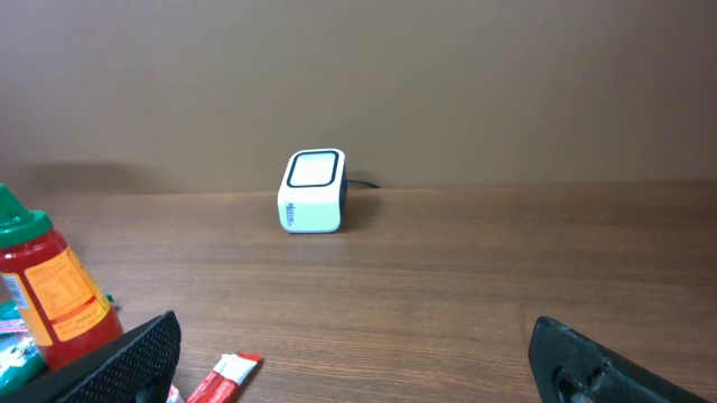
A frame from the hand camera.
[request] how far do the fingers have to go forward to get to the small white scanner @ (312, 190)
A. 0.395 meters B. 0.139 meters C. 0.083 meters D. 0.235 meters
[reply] A. 0.395 meters
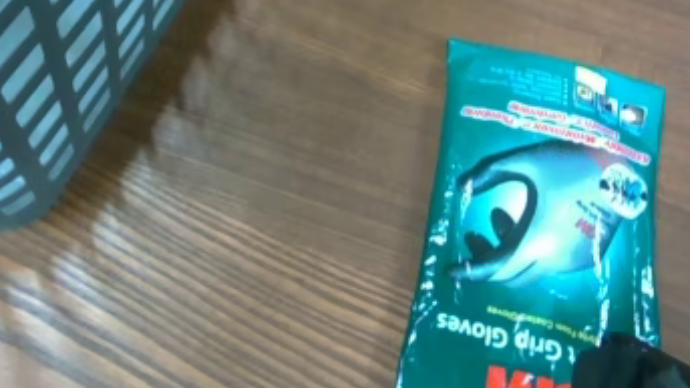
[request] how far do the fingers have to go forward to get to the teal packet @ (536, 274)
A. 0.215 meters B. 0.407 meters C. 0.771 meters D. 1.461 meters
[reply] A. 0.215 meters
